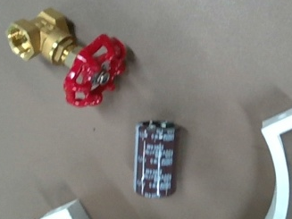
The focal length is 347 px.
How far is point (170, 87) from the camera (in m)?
0.241
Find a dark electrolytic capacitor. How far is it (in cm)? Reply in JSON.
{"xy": [159, 157], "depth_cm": 22.1}
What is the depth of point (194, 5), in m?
0.229
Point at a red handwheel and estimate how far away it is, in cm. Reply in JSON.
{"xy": [102, 78], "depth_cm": 22.0}
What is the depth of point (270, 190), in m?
0.235
